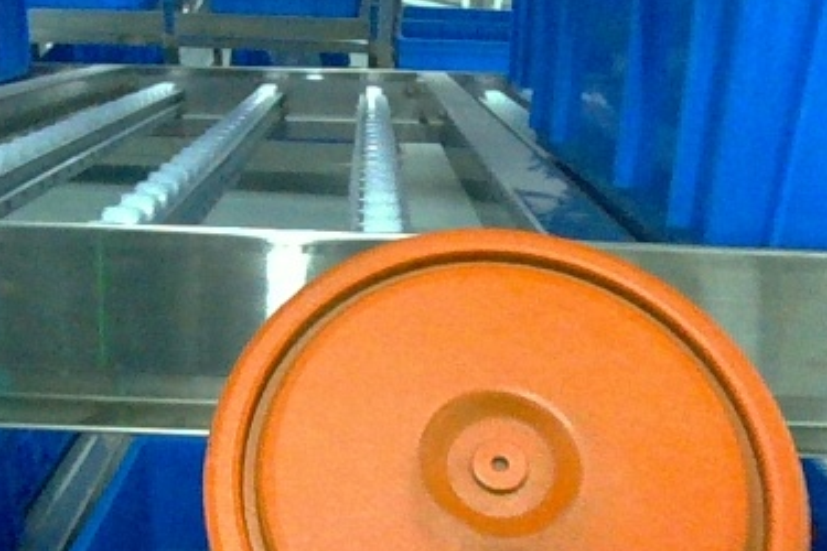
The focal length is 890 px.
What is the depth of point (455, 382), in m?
0.067
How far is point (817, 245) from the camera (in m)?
0.383
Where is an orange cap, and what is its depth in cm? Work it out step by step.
Position in the image: (508, 516)
Opposite edges: (213, 440), (807, 539)
Size in the image = √((807 - 213)² + (539 - 440)²) = 602 px
Physical size ≈ 4.4 cm
Distance from the camera = focal length × physical size / size in the image = 890 × 4.4 / 602 = 6.5 cm
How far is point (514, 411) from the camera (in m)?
0.066
